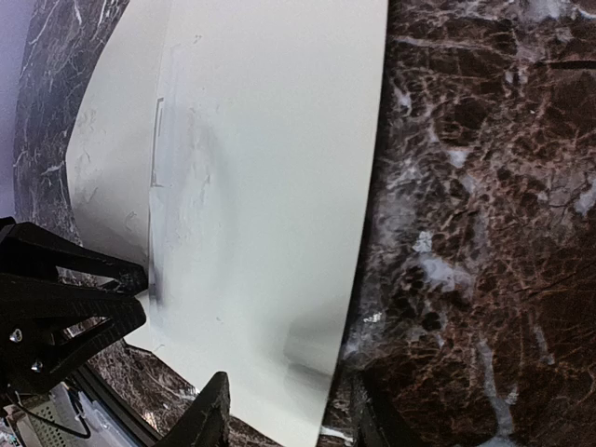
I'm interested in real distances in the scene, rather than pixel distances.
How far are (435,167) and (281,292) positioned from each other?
0.205 feet

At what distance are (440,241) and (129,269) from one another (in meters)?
0.14

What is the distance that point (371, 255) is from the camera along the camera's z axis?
0.09m

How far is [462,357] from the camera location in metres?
0.08

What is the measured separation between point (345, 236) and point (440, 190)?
3.0 cm

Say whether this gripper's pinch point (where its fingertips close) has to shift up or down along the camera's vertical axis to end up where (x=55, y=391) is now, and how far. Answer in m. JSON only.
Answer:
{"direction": "down", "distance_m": 0.275}

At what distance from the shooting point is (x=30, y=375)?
10.5 centimetres

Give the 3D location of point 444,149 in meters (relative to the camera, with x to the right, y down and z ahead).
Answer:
(0.040, -0.019, 0.074)

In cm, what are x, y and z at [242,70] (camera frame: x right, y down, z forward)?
(-1.7, -5.5, 10.5)

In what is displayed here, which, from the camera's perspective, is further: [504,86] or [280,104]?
[280,104]

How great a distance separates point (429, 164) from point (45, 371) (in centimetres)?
18.0

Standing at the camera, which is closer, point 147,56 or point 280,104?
point 280,104

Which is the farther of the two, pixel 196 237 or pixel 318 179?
pixel 196 237

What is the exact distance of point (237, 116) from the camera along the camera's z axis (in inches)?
4.26

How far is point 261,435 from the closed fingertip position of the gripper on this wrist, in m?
0.06

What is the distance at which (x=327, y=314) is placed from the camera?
0.10 metres

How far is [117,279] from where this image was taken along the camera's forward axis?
0.15m

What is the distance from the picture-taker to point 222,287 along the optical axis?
12.1 cm

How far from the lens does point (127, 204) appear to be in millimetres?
159

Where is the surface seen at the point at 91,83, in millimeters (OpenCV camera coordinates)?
(-139, -99, 180)

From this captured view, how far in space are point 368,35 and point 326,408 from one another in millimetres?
125

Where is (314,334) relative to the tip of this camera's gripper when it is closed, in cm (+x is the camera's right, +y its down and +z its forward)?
(0.8, -1.6, 0.7)

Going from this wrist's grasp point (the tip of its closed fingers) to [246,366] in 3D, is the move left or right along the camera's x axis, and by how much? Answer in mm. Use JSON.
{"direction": "left", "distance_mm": 18}

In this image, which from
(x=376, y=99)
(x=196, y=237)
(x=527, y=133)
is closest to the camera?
(x=527, y=133)

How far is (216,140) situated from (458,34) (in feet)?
0.29

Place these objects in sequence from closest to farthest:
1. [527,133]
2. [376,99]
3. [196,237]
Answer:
[527,133] < [376,99] < [196,237]

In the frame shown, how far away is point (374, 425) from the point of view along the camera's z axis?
6.6 centimetres
